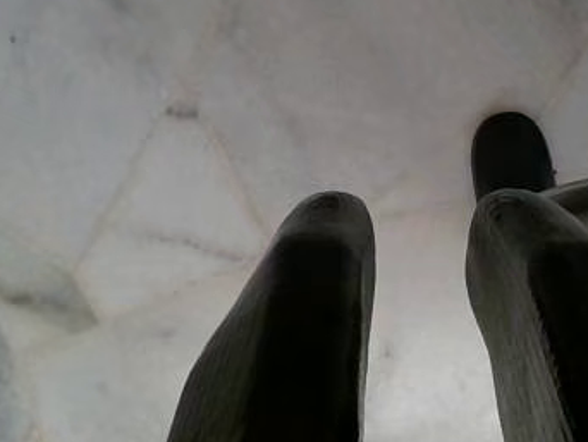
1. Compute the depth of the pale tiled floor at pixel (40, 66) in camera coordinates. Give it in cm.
74.3 cm.
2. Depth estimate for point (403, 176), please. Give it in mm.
661 mm.
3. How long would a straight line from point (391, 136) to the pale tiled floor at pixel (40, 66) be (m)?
0.372 m.
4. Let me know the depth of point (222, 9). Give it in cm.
68.3 cm.
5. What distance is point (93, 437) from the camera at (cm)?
78.5 cm.
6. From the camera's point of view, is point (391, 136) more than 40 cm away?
Yes.
